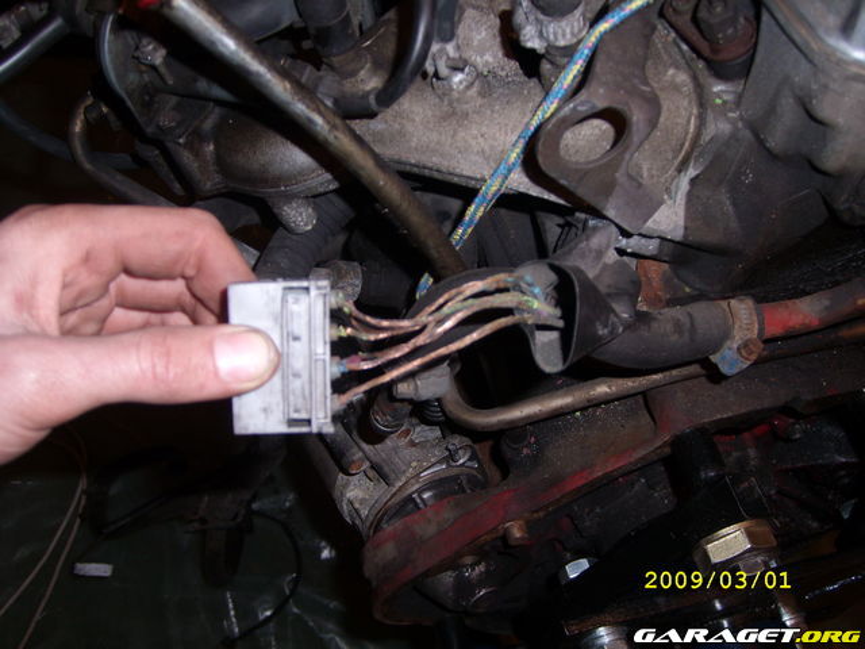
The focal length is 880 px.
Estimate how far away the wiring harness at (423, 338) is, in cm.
28.5
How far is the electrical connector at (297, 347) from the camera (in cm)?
26.7
